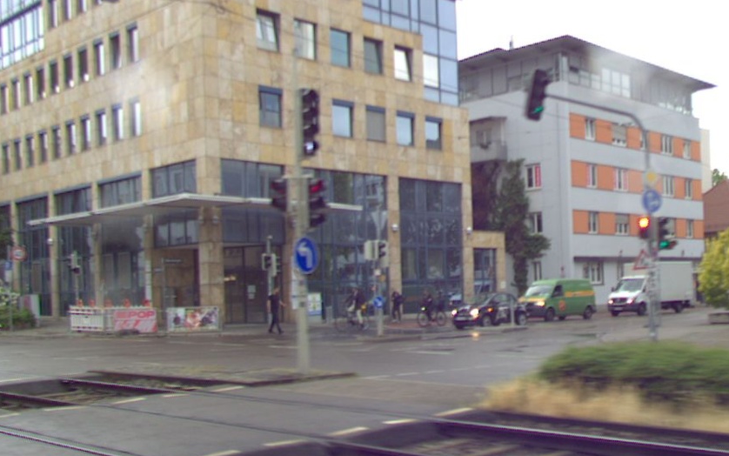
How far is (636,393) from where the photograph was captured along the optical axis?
29.5 ft

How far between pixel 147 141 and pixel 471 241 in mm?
17735

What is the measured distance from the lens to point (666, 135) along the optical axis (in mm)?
64386

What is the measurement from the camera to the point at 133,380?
615 inches

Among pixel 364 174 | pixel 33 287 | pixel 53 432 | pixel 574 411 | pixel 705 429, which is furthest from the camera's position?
pixel 33 287

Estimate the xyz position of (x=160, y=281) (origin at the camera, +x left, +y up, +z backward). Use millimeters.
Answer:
(9067, -2405, -40480)

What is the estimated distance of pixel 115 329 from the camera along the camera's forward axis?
35456 mm

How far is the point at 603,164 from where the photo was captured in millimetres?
58125

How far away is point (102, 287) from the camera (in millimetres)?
43925

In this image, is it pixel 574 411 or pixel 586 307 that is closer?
pixel 574 411

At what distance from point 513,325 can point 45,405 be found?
22981mm

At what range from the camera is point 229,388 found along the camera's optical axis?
43.6 ft

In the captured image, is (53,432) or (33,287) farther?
(33,287)

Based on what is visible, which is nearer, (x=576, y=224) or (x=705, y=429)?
(x=705, y=429)

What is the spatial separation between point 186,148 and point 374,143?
9.68m

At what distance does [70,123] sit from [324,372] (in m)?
33.5

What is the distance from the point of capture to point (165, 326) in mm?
40466

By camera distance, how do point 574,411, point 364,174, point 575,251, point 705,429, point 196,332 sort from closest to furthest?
point 705,429 → point 574,411 → point 196,332 → point 364,174 → point 575,251

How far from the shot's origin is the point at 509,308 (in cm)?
3341

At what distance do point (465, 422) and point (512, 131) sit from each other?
50.8m

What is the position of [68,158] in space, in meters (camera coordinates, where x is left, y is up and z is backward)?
(14.86, 3.34, -46.59)

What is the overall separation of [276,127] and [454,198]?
11.5 meters

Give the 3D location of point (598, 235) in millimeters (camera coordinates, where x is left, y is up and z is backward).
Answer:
(-15884, -462, -57406)
